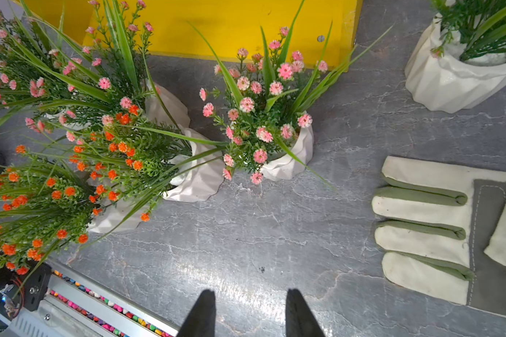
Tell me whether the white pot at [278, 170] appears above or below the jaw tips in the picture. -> above
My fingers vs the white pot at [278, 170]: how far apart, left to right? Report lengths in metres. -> right by 0.031m
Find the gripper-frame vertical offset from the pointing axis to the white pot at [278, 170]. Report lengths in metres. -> down by 0.033m
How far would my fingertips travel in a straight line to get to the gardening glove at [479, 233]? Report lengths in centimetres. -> 28.3cm
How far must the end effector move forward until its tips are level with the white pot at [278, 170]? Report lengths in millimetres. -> 171mm
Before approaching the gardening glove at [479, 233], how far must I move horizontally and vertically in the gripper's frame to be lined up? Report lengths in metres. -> right by 0.236m; down by 0.081m
